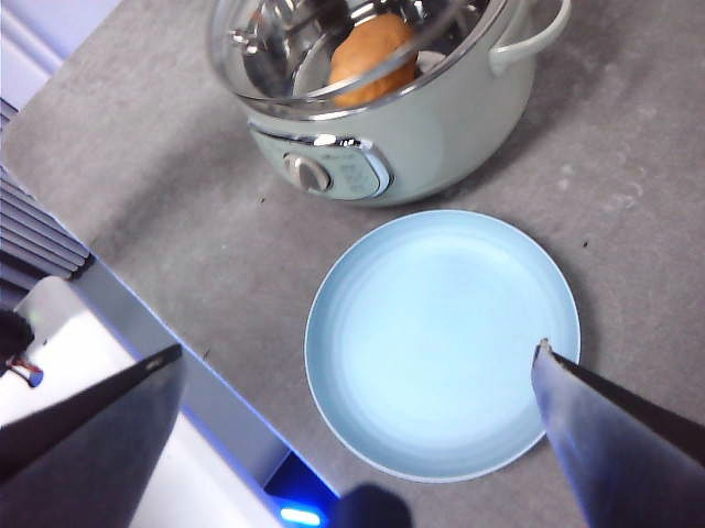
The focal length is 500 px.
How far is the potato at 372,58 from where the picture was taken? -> The depth of the potato at 372,58 is 15.1in.
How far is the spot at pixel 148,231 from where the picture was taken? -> The depth of the spot at pixel 148,231 is 21.6in.
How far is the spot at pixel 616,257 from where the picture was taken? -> The depth of the spot at pixel 616,257 is 14.4in.
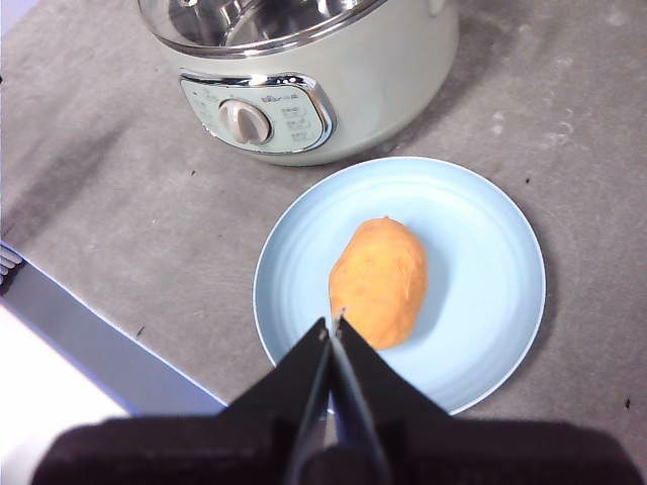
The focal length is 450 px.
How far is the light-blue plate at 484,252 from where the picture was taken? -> The depth of the light-blue plate at 484,252 is 13.0in.
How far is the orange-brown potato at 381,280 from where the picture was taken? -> The depth of the orange-brown potato at 381,280 is 11.3in.
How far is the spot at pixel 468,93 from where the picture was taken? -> The depth of the spot at pixel 468,93 is 16.1in.
